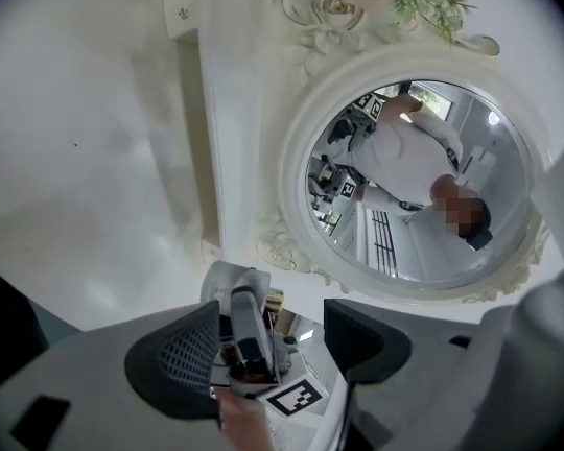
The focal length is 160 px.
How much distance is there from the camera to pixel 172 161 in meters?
0.20

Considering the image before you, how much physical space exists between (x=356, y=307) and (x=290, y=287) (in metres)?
0.54

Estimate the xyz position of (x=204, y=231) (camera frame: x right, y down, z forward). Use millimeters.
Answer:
(-186, 14, 349)

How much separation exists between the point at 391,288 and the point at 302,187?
0.36 m

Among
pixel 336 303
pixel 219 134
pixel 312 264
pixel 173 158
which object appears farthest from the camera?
pixel 312 264

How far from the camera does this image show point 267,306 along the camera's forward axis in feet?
0.57

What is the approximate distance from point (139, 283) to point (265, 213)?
300 mm

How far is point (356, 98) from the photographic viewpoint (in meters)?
0.17

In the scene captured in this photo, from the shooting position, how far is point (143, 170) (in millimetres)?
165

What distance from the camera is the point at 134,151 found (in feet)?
0.46

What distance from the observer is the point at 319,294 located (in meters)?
0.53

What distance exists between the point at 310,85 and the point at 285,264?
41.7 centimetres

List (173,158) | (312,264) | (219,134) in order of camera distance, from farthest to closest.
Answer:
(312,264), (173,158), (219,134)

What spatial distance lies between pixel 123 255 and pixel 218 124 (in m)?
0.24

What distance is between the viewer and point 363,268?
403 millimetres

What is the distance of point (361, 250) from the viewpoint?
4.05 meters

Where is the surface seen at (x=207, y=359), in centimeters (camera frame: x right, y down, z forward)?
(-4.0, 7.5, 6.5)

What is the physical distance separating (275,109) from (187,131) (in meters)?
0.14

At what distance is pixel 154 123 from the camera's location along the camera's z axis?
149mm

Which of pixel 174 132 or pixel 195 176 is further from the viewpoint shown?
pixel 195 176

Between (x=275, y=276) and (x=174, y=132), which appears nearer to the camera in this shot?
(x=174, y=132)

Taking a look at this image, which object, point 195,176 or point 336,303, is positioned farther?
point 195,176

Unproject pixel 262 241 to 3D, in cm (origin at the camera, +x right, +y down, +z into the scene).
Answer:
(-5.3, 4.5, 42.7)
